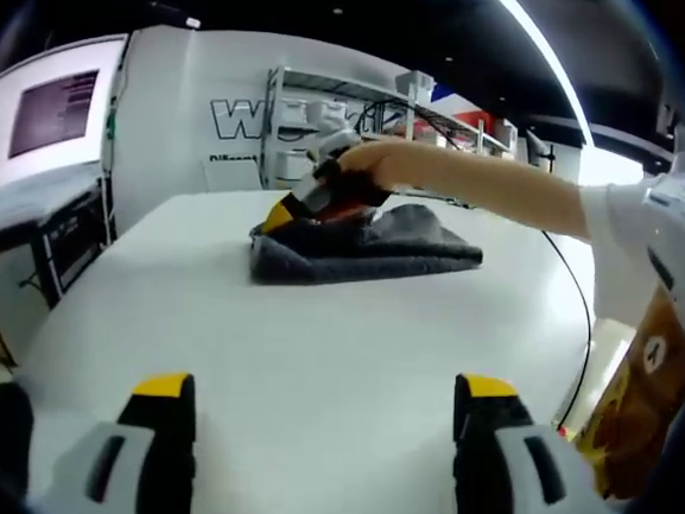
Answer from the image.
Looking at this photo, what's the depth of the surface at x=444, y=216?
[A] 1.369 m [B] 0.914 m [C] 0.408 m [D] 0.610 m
[B]
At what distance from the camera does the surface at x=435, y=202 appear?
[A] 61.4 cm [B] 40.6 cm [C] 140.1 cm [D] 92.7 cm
[C]
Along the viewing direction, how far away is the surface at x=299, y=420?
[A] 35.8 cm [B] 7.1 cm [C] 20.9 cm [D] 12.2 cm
[D]
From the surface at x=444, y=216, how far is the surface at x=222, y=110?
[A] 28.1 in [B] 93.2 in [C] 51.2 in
[B]
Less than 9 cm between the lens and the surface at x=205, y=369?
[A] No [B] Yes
[A]
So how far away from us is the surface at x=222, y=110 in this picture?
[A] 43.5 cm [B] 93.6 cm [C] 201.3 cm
[C]
